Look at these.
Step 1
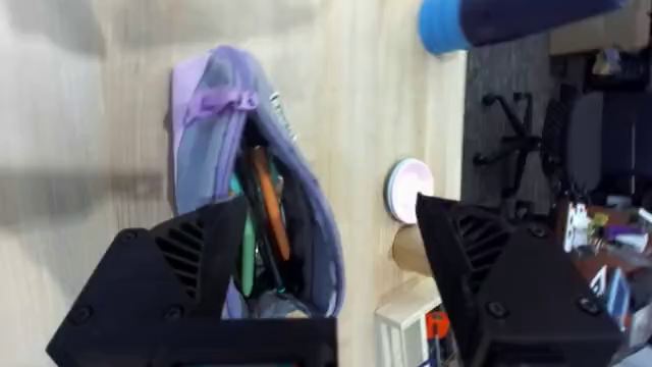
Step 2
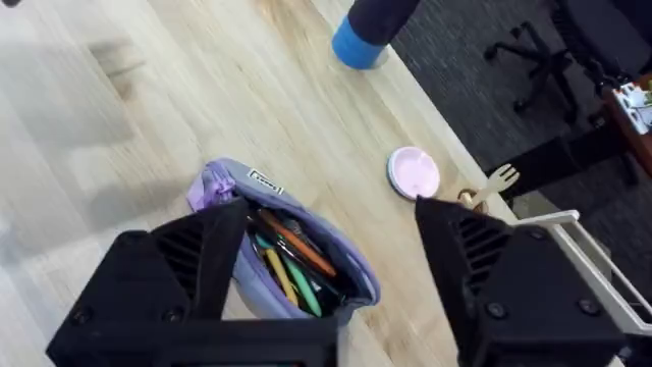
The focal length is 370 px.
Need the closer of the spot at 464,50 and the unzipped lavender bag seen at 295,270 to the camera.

The unzipped lavender bag seen at 295,270 is closer.

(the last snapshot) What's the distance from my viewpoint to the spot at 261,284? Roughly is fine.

Roughly 0.4 m.

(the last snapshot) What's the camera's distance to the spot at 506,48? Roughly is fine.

Maybe 2.2 m.

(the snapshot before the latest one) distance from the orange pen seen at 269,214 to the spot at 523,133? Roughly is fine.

Estimated: 2.3 m.

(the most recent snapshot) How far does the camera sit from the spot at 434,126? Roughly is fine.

The camera is 0.6 m from the spot at 434,126.

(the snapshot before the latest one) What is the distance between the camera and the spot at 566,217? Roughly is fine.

1.1 m or so.

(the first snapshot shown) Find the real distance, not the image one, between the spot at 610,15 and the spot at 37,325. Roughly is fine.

Straight line: 3.3 m.

